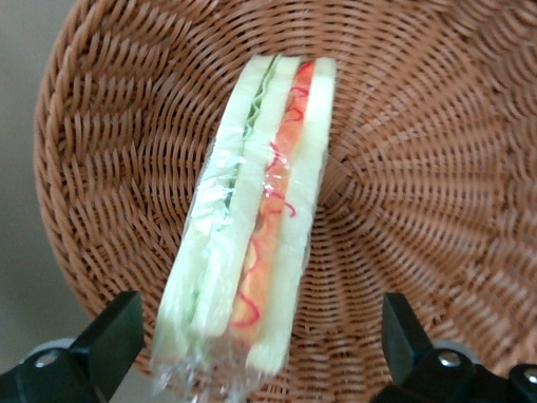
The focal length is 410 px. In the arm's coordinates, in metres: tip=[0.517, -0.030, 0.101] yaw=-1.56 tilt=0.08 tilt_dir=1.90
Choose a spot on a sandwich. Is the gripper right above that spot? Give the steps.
Sandwich: at (257, 246)
Going straight down, the gripper lands at: (265, 298)
Gap right in the image ≈ -0.002 m
Gap up in the image ≈ 0.023 m
Image right, in the arm's axes = (cos(yaw), sin(yaw)) = (cos(-1.56), sin(-1.56)) = (0.011, -1.000)
Image up, in the arm's axes = (-sin(yaw), cos(yaw)) = (1.000, 0.011)
Move = gap right × image right + gap up × image up = -0.002 × (0.011, -1.000) + 0.023 × (1.000, 0.011) = (0.023, 0.002) m
New position = tip + move = (0.517, -0.030) + (0.023, 0.002) = (0.540, -0.028) m
Length of the move = √(0.023² + 0.002²) = 0.023 m
Lined up (within 0.02 m)? 0.023 ≥ 0.02, so no
